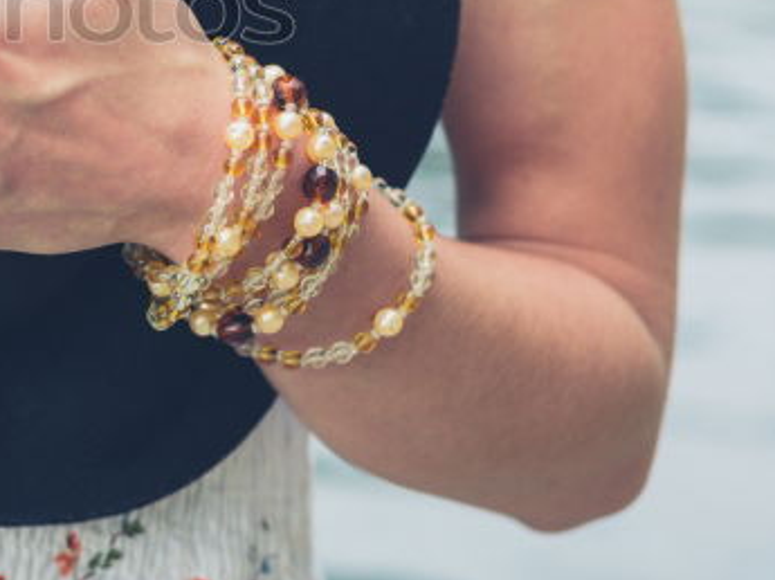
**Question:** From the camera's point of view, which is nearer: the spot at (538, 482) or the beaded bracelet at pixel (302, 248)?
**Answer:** The beaded bracelet at pixel (302, 248)

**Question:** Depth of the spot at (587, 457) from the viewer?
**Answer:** 48.2 in

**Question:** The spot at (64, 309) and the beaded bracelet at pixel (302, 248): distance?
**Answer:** 4.1 in

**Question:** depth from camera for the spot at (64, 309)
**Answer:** 44.7 in

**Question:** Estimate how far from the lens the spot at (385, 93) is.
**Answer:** 44.6 in

